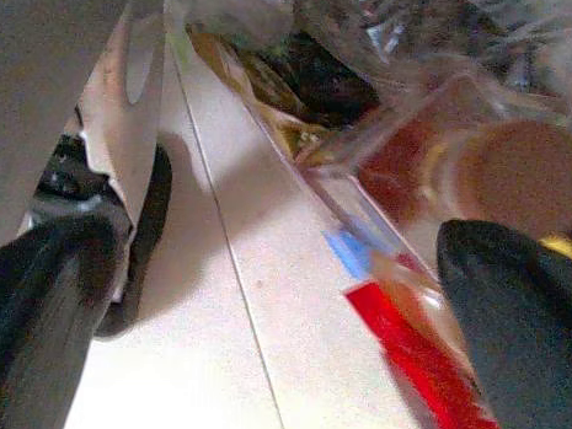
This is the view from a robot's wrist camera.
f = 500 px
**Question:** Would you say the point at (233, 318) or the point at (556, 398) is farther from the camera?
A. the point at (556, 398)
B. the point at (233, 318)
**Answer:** B

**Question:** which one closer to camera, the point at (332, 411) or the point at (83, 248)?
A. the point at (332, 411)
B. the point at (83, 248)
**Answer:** B

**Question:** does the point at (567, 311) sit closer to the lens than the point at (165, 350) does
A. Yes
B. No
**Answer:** A

